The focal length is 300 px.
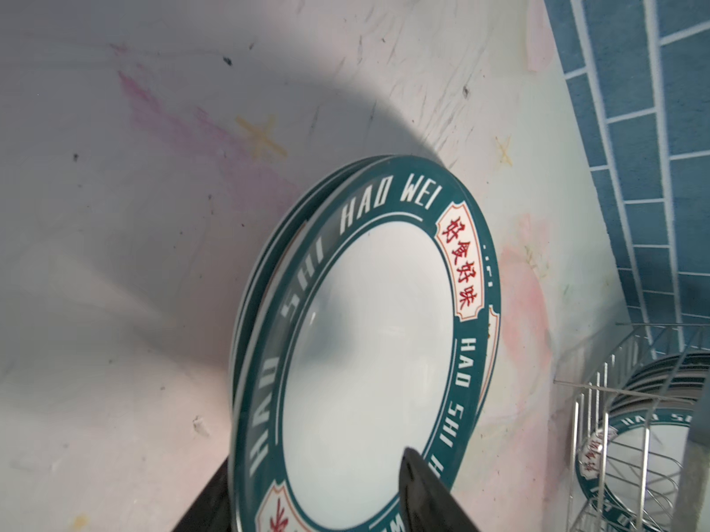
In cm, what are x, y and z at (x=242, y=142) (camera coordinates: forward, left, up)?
(11.9, 4.6, 4.6)

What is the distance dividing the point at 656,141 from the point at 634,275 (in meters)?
0.26

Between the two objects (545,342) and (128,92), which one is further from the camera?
(545,342)

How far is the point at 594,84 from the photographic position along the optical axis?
0.34 meters

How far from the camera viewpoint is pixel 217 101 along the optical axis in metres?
0.11

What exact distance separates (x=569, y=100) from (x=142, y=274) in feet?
1.23

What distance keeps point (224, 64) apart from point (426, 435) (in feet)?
0.65

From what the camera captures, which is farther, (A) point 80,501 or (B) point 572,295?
(B) point 572,295

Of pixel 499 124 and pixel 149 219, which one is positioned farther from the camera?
pixel 499 124

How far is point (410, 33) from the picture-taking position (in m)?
0.18

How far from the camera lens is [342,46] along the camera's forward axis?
148 millimetres

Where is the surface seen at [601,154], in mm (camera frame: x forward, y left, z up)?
(391, -279, 117)

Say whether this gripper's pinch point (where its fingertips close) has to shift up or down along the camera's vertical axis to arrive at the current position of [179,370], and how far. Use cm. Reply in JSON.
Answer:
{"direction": "up", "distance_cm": 2.0}

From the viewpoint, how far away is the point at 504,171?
25.2 cm

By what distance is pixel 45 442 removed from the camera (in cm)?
8.1

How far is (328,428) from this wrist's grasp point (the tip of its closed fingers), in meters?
0.05

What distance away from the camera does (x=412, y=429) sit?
0.566 feet

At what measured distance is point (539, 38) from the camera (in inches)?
10.52

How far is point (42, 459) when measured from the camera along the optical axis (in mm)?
80

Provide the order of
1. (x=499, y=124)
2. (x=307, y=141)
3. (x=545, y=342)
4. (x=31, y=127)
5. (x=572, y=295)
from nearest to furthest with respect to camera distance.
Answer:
(x=31, y=127) → (x=307, y=141) → (x=499, y=124) → (x=545, y=342) → (x=572, y=295)

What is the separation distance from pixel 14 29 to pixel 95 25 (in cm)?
1.9

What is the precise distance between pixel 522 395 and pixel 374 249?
0.26m

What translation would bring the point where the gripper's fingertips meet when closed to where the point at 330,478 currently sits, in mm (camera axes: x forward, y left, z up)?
(44, 0, -35)

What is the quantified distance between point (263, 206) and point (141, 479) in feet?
0.36

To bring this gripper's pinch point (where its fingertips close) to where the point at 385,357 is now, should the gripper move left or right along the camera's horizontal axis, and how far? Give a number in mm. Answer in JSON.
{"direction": "right", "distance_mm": 27}

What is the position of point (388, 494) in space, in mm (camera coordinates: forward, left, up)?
(154, -17, -114)

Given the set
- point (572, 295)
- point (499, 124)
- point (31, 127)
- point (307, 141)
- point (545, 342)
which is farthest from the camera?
point (572, 295)
